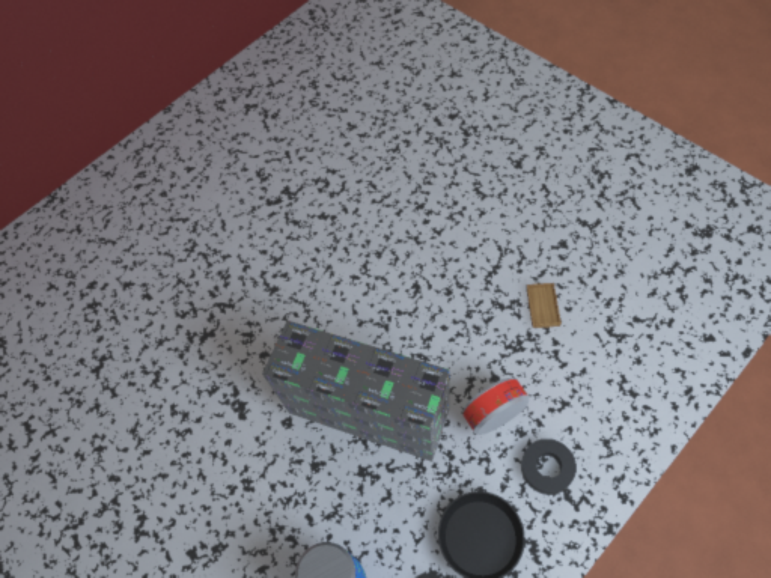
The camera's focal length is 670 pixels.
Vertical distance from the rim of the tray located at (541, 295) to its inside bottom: 0.008m
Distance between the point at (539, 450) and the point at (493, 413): 0.092m
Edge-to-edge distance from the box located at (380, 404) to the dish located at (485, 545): 0.059m
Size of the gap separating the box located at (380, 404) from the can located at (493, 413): 0.021m
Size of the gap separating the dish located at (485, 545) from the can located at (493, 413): 0.071m
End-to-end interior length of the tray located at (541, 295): 0.062m
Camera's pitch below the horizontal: 62°
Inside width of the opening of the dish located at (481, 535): 0.100m
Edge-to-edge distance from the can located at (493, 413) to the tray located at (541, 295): 0.105m
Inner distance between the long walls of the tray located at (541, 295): 0.036m
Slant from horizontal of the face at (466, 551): 0°
